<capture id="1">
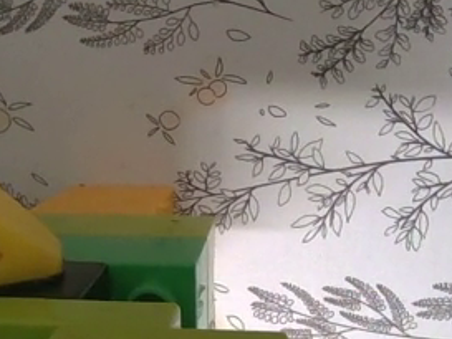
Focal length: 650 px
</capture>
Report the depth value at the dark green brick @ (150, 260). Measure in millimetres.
116 mm
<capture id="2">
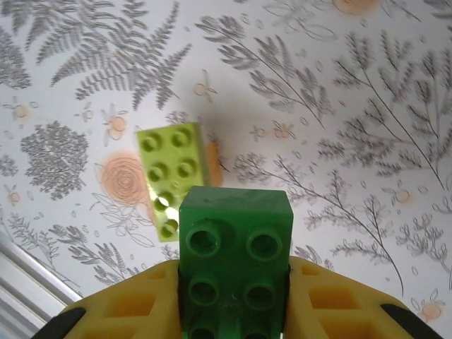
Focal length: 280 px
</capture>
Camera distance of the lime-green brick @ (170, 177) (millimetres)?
145 mm
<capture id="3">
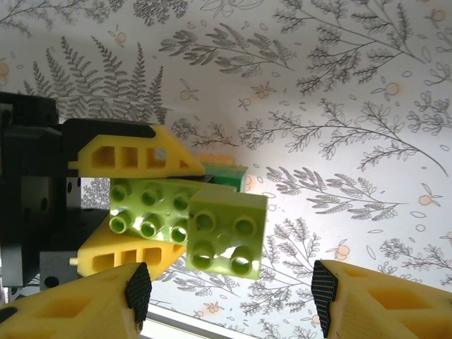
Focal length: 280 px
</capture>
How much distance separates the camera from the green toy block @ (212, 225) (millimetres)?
109 mm
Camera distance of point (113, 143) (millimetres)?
124 mm
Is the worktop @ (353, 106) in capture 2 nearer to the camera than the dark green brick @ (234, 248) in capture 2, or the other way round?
the dark green brick
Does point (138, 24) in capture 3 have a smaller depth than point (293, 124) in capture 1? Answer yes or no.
no
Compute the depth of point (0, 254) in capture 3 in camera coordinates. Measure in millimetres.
115 mm
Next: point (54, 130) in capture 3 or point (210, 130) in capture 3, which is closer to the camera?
point (54, 130) in capture 3
